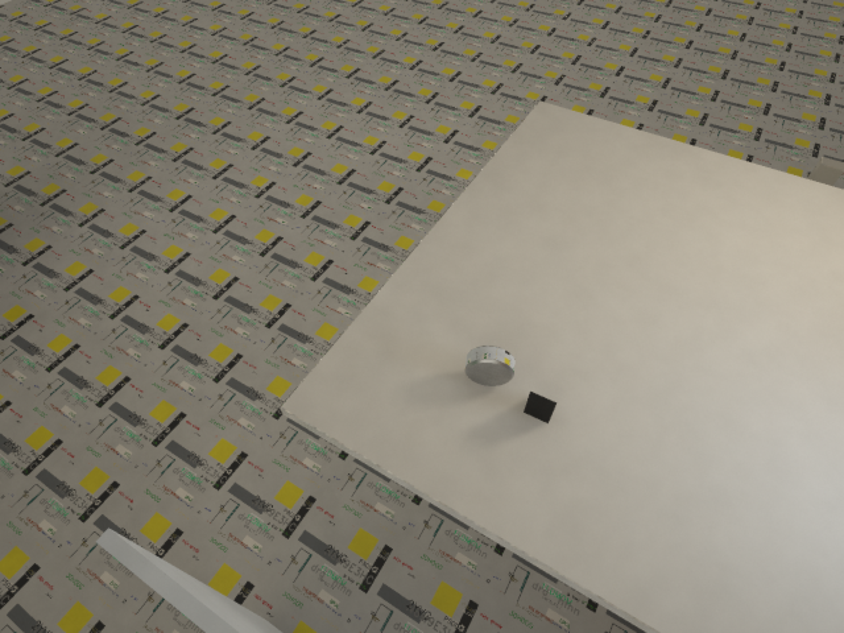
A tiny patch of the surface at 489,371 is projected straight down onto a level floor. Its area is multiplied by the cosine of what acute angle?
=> Around 90 deg
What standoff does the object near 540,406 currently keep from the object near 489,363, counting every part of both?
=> Around 41 millimeters
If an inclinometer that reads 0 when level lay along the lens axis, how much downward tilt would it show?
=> Around 53 deg
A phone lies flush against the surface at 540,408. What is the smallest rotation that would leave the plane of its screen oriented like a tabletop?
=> Around 90 deg
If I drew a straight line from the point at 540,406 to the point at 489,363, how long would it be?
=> Around 109 millimeters
